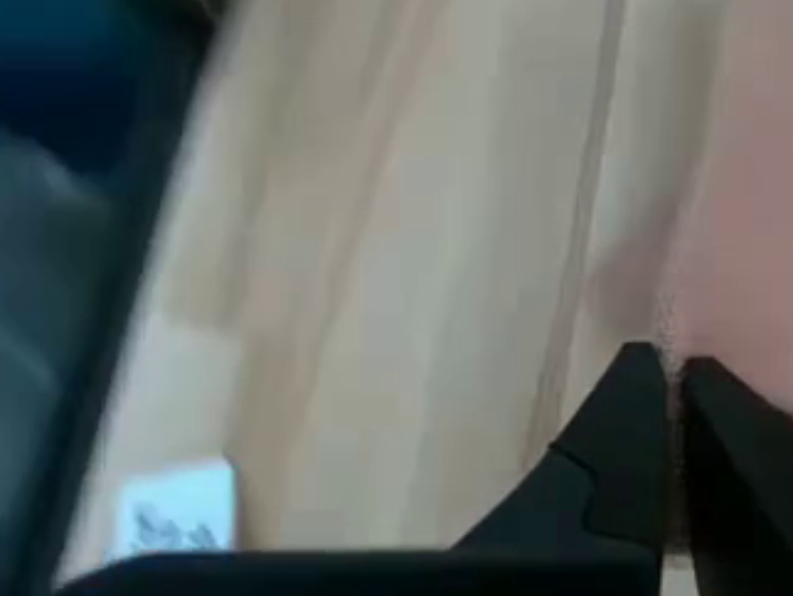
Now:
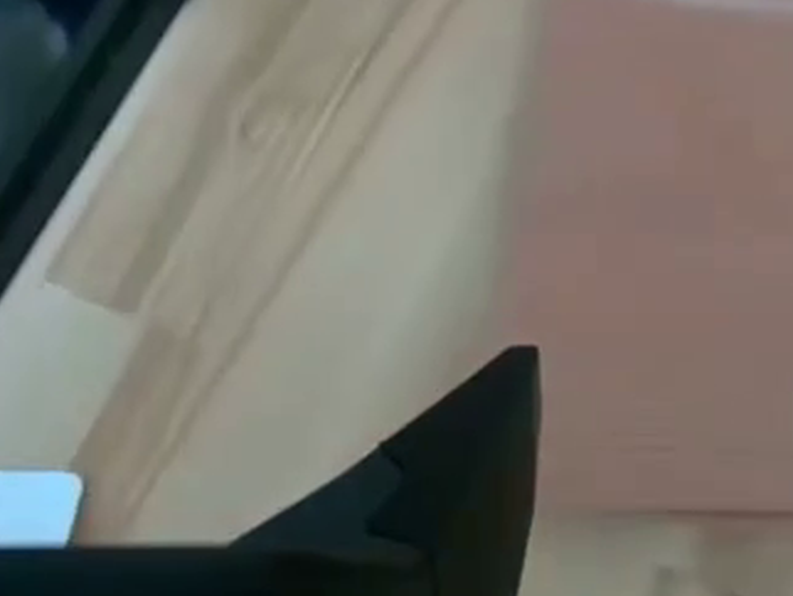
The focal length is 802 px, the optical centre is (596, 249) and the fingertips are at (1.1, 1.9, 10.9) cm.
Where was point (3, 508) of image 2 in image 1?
[180, 497]
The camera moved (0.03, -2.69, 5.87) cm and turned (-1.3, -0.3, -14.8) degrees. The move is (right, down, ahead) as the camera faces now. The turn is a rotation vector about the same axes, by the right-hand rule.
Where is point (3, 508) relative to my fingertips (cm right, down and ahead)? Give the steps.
Match in image 1: (180, 497)
Lens distortion: small
With the camera's turn undone = (180, 497) rotated by (1.3, 0.3, 14.8) degrees = (141, 364)
Shift in y = 364 - 508 = -144 px
Pixels from centre = 364 - 249 = 115 px
Depth = (focal length × move down - pixels from centre × move ahead) / shift = (802 × (-2.69) - 115 × 5.87) / (-144) = (-2157.38 - 675.05) / (-144) = -2832.43 / (-144) = 19.7 cm
Right of the camera ≈ -14.8 cm
Down from the camera ≈ 6.5 cm
Offset = (right, down, depth) - fingertips = (-14.8, 6.5, 19.7) - (1.1, 1.9, 10.9) = (-15.9, 4.6, 8.8) cm
Between the fingers? no
